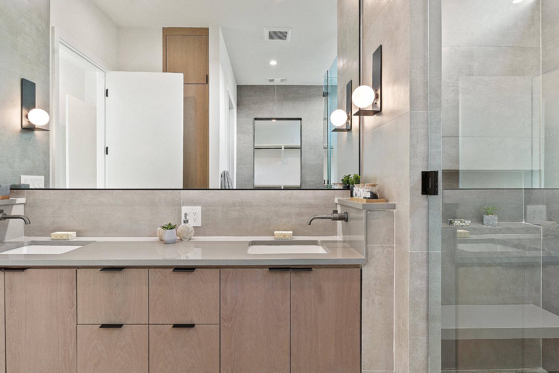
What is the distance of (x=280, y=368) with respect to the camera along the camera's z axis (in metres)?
1.56

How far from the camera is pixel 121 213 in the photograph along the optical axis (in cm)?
203

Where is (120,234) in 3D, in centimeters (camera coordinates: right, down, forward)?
(-100, 30, 204)

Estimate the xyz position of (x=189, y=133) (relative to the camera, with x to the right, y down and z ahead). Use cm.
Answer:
(-57, -33, 205)

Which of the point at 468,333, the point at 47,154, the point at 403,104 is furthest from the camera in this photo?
the point at 47,154

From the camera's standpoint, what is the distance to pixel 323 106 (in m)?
2.09

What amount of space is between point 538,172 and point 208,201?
1.64 metres

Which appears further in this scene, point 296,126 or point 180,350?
point 296,126

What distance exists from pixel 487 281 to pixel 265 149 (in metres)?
1.37

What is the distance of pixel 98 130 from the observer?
2.01 meters

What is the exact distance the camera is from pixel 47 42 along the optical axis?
6.55 ft

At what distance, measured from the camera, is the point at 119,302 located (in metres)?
1.53

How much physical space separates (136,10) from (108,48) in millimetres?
294

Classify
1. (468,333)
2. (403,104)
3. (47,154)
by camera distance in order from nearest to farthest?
(468,333) < (403,104) < (47,154)

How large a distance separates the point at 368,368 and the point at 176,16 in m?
2.26

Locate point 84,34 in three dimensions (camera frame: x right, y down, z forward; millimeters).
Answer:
(-1218, -951, 2005)

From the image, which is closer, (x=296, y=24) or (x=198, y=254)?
(x=198, y=254)

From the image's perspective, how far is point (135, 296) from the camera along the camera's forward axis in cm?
153

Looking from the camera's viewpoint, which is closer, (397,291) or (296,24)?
(397,291)

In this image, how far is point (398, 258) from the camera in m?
1.51

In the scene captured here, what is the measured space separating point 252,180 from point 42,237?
136 centimetres

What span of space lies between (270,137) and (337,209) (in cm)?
62

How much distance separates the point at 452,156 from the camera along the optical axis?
122 cm
